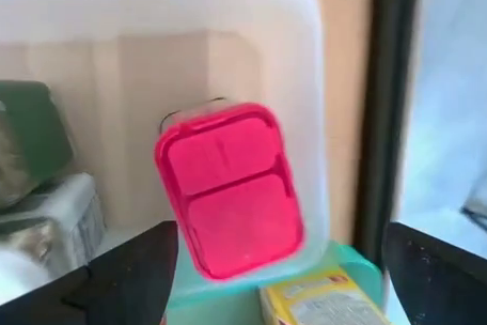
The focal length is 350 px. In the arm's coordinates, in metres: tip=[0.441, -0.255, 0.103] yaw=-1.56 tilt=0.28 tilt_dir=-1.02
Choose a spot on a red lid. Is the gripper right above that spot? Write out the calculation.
Red lid: at (221, 158)
Spot straight below the gripper: (261, 209)
Offset right in the image: about -0.016 m
Offset up in the image: about 0.021 m
Image right, in the arm's axes = (cos(yaw), sin(yaw)) = (cos(-1.56), sin(-1.56)) = (0.011, -1.000)
Image up, in the arm's axes = (-sin(yaw), cos(yaw)) = (1.000, 0.011)
Move = offset right * image right + offset up * image up = -0.016 * (0.011, -1.000) + 0.021 * (1.000, 0.011) = (0.021, 0.016) m
New position = tip + move = (0.441, -0.255) + (0.021, 0.016) = (0.462, -0.239) m
Distance to move = sqrt(0.021^2 + 0.016^2) = 0.026 m
Lined up (within 0.02 m)? 0.026 >= 0.02, so no
